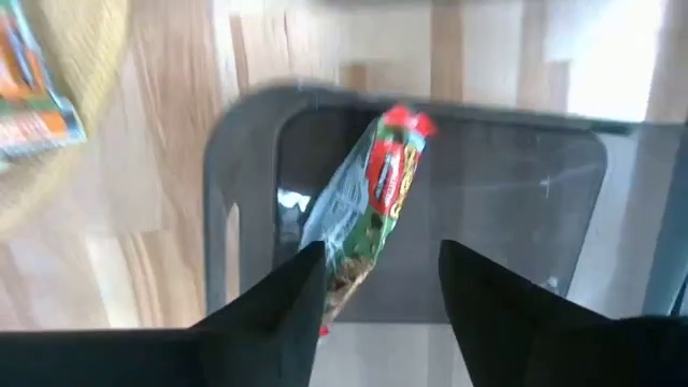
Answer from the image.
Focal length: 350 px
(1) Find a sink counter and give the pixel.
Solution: Not in the image.
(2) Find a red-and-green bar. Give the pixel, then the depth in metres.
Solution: (371, 204), 0.148 m
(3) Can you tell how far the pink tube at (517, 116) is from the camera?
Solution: Can't see any pink tube.
